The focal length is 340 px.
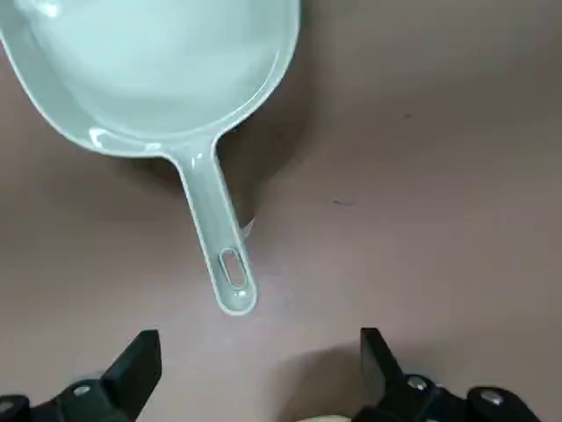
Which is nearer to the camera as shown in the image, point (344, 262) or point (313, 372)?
point (344, 262)

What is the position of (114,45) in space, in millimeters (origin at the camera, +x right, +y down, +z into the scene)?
(-141, -140, 283)

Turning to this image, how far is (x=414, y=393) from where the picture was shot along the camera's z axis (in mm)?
91

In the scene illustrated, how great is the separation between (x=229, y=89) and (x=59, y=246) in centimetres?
22.2

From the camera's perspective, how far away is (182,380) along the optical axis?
361 millimetres

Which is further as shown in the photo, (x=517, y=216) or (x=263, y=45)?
(x=517, y=216)

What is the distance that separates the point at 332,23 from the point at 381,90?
71 millimetres

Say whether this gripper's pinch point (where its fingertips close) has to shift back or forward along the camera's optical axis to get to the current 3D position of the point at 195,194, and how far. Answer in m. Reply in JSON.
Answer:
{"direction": "forward", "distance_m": 0.104}

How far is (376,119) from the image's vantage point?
0.995 ft

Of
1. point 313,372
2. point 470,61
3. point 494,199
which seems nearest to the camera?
point 470,61

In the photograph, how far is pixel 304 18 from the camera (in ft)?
0.93

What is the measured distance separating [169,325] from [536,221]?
379 millimetres

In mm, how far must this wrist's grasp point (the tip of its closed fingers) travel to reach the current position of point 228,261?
176

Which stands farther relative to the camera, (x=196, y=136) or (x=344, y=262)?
(x=344, y=262)

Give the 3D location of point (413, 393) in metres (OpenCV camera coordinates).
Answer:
(0.035, 0.049, 0.091)

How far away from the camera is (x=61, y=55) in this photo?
283mm

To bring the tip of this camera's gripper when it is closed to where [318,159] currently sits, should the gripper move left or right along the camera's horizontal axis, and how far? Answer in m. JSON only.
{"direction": "right", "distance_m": 0.041}

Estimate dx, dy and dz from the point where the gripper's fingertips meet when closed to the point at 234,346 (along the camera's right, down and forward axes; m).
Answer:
(-0.042, 0.085, 0.197)

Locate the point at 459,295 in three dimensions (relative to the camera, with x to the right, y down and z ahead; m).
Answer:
(0.181, 0.085, 0.344)

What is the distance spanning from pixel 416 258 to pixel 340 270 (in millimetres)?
76

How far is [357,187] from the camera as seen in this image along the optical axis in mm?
317

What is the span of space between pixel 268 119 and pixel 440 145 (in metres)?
0.16

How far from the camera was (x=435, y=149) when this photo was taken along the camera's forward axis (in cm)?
31.0

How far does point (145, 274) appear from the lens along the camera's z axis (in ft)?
1.09

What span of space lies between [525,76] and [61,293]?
48.0 cm

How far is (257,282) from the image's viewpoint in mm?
337

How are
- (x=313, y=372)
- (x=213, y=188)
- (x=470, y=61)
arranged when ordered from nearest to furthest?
(x=213, y=188)
(x=470, y=61)
(x=313, y=372)
